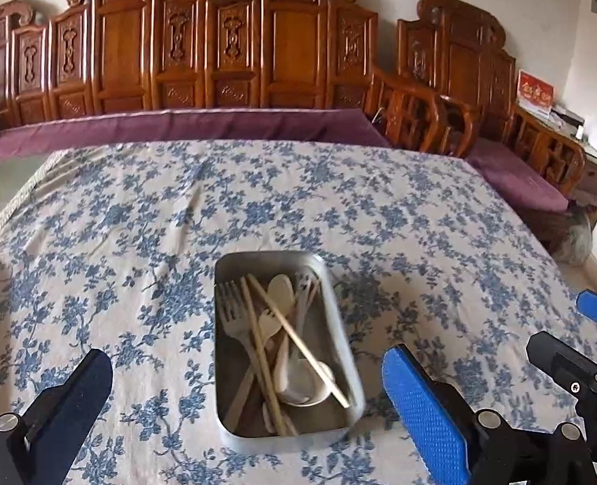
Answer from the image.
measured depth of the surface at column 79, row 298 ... 0.350 m
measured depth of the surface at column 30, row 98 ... 1.055 m
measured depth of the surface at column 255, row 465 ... 0.247 m
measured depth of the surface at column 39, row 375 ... 0.261 m
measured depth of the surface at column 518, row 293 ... 0.464 m
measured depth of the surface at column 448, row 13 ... 1.176 m
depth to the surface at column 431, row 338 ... 0.381 m
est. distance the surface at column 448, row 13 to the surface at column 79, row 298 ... 1.705 m
